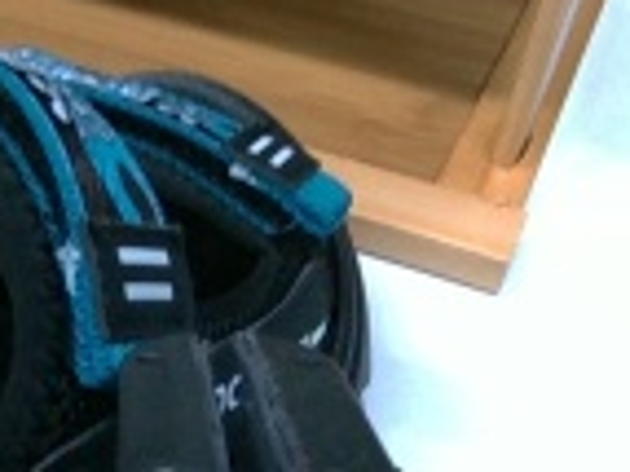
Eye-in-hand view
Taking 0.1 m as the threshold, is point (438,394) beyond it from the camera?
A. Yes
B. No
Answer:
A.
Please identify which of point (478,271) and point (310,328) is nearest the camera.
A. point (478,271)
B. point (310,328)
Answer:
B.
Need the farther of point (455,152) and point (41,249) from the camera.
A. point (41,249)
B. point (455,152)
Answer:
B.
